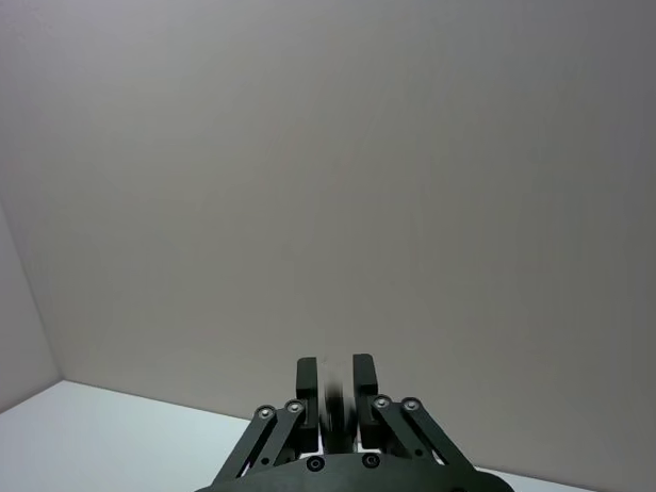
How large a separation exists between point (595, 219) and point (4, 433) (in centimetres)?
83.1

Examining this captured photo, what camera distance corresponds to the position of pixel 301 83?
1.324 feet

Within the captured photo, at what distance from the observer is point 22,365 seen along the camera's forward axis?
705mm

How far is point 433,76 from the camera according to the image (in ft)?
1.151

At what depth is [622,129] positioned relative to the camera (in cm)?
30.5

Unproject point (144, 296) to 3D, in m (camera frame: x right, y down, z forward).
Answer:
(-0.265, 0.073, 0.600)

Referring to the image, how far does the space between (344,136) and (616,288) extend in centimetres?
26.4

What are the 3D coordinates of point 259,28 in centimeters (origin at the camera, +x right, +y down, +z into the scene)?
(-6.7, -21.2, 40.4)

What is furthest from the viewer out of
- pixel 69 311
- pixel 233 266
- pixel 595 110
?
pixel 69 311

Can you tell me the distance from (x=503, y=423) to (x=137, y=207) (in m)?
0.502

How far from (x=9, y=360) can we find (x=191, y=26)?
2.037 ft

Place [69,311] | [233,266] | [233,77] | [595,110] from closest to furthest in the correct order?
[595,110], [233,77], [233,266], [69,311]

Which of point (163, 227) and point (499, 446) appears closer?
point (499, 446)

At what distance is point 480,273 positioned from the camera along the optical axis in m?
0.381

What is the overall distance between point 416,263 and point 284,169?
0.547ft

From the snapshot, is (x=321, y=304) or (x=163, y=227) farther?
(x=163, y=227)

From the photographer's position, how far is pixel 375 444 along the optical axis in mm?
134

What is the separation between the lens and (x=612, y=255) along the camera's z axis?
33.0 centimetres

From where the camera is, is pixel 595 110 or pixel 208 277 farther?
pixel 208 277

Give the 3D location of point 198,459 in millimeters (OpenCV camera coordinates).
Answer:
(-163, 269, 524)

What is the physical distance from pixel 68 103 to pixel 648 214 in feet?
2.146

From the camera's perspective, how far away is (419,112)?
36.4 cm

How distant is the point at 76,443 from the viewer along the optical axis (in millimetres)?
588
